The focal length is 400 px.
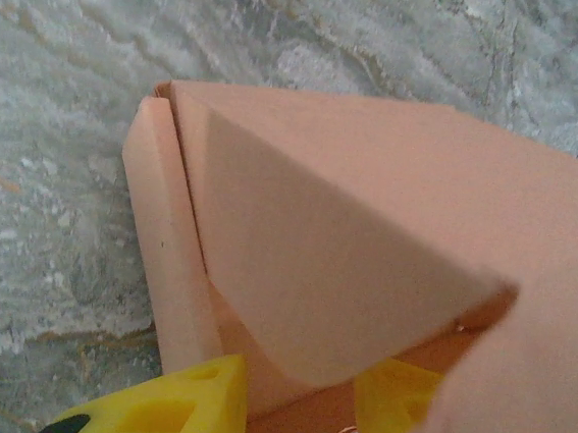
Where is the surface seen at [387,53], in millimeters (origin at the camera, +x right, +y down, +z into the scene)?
(56, -91, 225)

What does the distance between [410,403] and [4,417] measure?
0.12 m

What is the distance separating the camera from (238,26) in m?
0.17

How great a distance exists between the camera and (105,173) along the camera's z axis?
0.14 meters

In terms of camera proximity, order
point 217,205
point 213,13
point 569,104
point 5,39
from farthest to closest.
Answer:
1. point 569,104
2. point 213,13
3. point 5,39
4. point 217,205

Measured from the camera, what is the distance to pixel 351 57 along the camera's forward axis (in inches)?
8.19

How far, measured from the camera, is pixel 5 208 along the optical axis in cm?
11.9

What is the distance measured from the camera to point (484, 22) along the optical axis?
11.41 inches

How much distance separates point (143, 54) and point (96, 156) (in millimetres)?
42

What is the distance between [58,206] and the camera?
0.417 feet

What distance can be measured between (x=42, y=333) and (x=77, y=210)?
0.130 ft

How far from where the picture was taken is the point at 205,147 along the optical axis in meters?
0.10

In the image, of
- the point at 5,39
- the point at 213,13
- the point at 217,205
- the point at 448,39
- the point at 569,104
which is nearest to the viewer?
the point at 217,205

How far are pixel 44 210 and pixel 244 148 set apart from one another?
0.08m

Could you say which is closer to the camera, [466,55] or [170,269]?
[170,269]

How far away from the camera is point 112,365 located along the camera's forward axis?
13.2 centimetres

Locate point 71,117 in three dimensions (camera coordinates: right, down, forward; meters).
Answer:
(-0.071, -0.032, 0.132)

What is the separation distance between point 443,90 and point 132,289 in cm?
21.9

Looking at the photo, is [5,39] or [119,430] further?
[5,39]

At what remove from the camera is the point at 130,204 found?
14.0 cm

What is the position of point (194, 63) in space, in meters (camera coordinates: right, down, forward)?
(-0.037, -0.060, 0.158)

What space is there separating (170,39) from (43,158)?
6.5 cm
